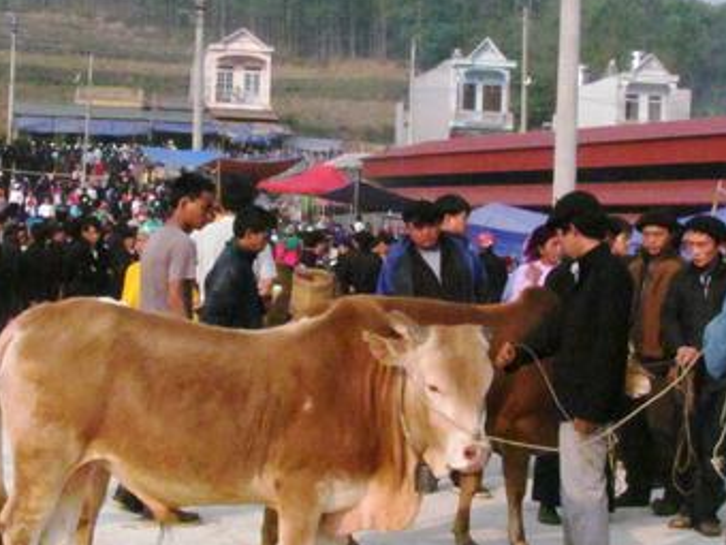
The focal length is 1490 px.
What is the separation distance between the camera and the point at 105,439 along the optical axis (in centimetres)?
653

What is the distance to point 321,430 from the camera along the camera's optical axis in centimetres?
650

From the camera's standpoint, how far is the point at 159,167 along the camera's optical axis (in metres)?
55.2

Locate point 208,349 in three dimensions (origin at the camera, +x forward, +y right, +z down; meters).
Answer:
(6.65, -0.69, 0.34)

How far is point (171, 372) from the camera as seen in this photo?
6.56 m

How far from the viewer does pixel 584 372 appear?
7299mm

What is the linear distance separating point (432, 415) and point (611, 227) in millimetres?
1909

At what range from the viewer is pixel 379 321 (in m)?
6.78

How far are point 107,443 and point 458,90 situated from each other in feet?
226

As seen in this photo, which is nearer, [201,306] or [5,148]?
[201,306]

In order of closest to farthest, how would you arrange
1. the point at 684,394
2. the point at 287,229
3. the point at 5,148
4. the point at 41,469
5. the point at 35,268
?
the point at 41,469, the point at 684,394, the point at 35,268, the point at 287,229, the point at 5,148

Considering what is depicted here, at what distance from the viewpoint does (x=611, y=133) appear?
4050cm

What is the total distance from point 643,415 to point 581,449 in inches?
116

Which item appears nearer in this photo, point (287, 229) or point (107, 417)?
point (107, 417)

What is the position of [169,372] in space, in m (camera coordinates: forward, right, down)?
(6.56, -0.85, 0.44)

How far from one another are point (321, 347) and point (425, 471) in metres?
0.73

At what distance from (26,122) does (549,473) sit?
73055mm

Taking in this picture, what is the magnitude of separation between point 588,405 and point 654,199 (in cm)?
3101

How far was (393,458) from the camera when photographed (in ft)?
21.7

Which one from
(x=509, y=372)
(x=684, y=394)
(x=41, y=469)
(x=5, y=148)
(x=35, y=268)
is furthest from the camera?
(x=5, y=148)

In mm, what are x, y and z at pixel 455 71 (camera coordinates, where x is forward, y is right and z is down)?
(73966, 4622, -9977)

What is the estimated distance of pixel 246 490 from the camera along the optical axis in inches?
258

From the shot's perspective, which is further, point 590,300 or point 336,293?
point 336,293
